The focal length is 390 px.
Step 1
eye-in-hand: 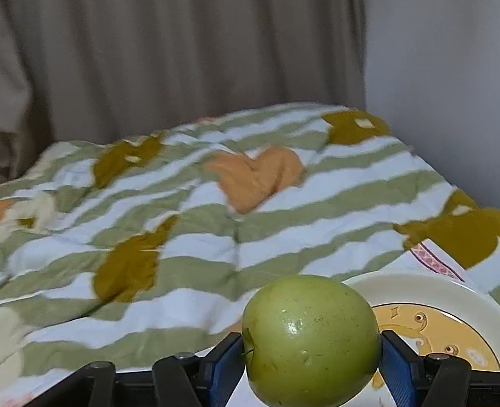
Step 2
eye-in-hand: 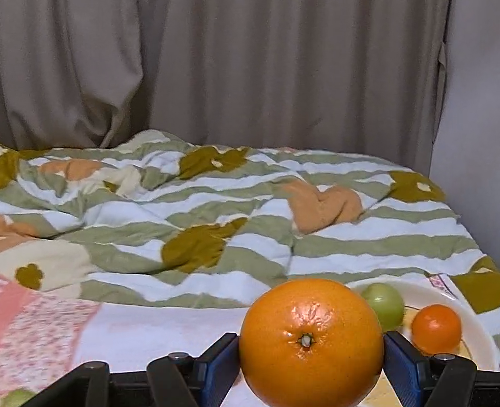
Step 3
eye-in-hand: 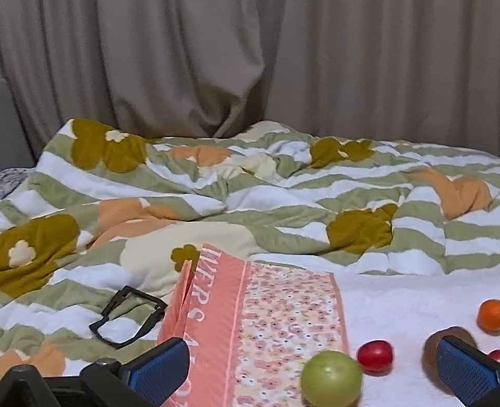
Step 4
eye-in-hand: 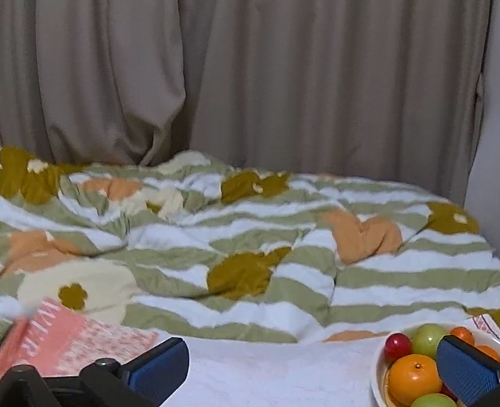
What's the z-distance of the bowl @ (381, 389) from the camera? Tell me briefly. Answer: The depth of the bowl @ (381, 389) is 35.1 cm.
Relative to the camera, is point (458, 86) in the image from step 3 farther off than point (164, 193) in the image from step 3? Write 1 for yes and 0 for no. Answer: 1
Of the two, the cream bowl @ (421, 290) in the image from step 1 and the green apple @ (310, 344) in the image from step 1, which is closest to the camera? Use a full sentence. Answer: Between the green apple @ (310, 344) in the image from step 1 and the cream bowl @ (421, 290) in the image from step 1, the nearer to the camera turns out to be the green apple.
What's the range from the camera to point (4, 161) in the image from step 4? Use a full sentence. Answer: The depth of point (4, 161) in the image from step 4 is 103.8 cm.
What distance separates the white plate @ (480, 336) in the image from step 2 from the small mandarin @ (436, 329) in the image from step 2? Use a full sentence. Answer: The distance separating the white plate @ (480, 336) in the image from step 2 and the small mandarin @ (436, 329) in the image from step 2 is roughly 6.4 cm.
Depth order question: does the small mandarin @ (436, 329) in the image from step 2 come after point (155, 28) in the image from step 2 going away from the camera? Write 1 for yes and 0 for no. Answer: 0
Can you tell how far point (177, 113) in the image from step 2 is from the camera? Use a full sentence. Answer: As far as I can tell, point (177, 113) in the image from step 2 is 144.7 cm from the camera.
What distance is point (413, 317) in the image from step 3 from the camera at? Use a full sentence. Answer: The distance between the lens and point (413, 317) in the image from step 3 is 37.7 cm.
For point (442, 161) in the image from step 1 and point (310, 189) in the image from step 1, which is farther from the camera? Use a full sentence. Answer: Measured from the camera, the farther of point (442, 161) in the image from step 1 and point (310, 189) in the image from step 1 is point (442, 161) in the image from step 1.
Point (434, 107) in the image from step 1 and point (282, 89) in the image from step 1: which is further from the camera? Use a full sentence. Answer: Ranking point (434, 107) in the image from step 1 and point (282, 89) in the image from step 1 by depth, the farther comes out as point (282, 89) in the image from step 1.
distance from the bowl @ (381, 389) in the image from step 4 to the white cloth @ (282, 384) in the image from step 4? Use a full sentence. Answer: The actual distance between the bowl @ (381, 389) in the image from step 4 and the white cloth @ (282, 384) in the image from step 4 is close to 10.9 cm.
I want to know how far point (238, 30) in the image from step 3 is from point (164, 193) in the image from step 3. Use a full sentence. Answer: A straight line from point (238, 30) in the image from step 3 to point (164, 193) in the image from step 3 would be 63.6 cm long.
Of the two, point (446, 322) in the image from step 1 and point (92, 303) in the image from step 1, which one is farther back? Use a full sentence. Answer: Comparing point (446, 322) in the image from step 1 with point (92, 303) in the image from step 1, the object at greater depth is point (92, 303) in the image from step 1.
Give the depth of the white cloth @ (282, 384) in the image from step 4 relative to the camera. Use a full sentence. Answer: The distance between the camera and the white cloth @ (282, 384) in the image from step 4 comes out to 38.9 cm.
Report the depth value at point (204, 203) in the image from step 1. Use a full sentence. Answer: The estimated depth of point (204, 203) in the image from step 1 from the camera is 76.5 cm.
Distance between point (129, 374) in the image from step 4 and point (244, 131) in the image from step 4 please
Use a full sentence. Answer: Point (129, 374) in the image from step 4 and point (244, 131) in the image from step 4 sit about 145.1 cm from each other.
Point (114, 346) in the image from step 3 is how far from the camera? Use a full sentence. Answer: The scene depth at point (114, 346) in the image from step 3 is 61.9 cm.
